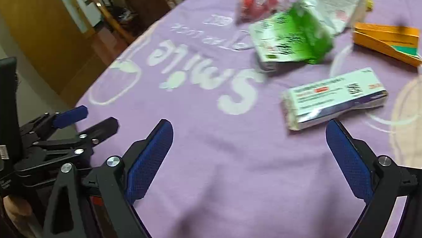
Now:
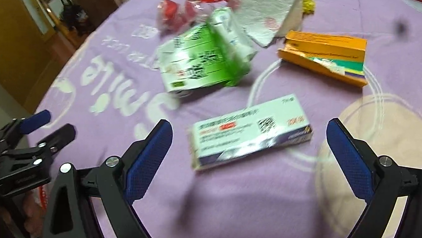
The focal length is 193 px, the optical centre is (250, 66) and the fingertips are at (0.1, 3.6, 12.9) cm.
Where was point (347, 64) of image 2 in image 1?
[405, 49]
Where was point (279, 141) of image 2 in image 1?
[364, 101]
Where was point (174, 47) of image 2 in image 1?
[262, 27]
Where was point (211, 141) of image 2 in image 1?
[308, 101]
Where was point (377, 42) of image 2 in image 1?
out of view
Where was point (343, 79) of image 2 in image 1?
[404, 59]
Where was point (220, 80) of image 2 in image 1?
[305, 58]
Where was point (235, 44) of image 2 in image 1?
[323, 24]
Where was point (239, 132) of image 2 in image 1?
[332, 94]
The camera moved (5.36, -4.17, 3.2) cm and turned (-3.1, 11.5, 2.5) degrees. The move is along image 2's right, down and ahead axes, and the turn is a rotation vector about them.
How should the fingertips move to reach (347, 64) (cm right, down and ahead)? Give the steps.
In image 1: (405, 49)
Lens distortion: too large to triangulate
Depth by eye ≈ 20.7 cm
Right of the camera ≈ 11.5 cm
Down from the camera ≈ -0.3 cm
From the fingertips = (right, down, depth) − fingertips = (11.5, -0.3, 20.7) − (0.1, 3.6, 12.9) = (11.4, -3.9, 7.8) cm
Would closing now pinch that exact spot? no
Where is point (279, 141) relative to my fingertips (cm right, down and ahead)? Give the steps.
In image 1: (364, 101)
Lens distortion: noticeable, but triangulation still works here
With the camera's turn undone = (364, 101) rotated by (3.1, -11.5, -2.5) degrees = (317, 84)
Disparity in y = 84 − 141 = -57 px
Pixels from centre = 84 − 66 = 18 px
Depth = (focal length × move down − pixels from centre × move ahead) / disparity = (193 × (-4.17) − 18 × 3.2) / (-57) = (-804.81 − 57.6) / (-57) = -862.41 / (-57) = 15.1 cm
Right of the camera ≈ 2.4 cm
Down from the camera ≈ 6.2 cm
From the fingertips = (right, down, depth) − fingertips = (2.4, 6.2, 15.1) − (0.1, 3.6, 12.9) = (2.3, 2.6, 2.2) cm
Would closing now pinch that exact spot? no
